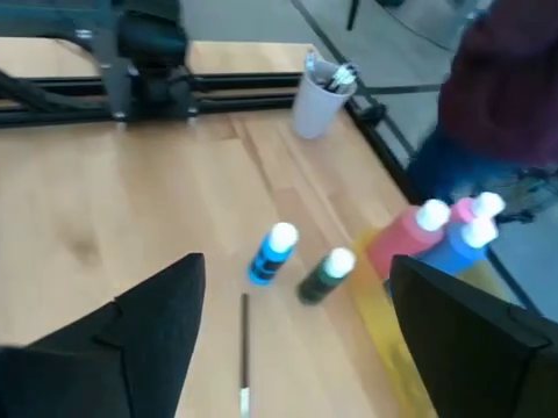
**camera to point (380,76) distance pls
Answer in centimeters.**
About 249.7 cm

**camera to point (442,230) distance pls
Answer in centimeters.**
About 42.6 cm

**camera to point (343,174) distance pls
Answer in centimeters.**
About 62.9 cm

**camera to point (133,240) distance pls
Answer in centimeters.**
About 44.4 cm

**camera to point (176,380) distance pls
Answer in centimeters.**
About 8.3 cm

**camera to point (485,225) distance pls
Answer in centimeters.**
About 40.7 cm

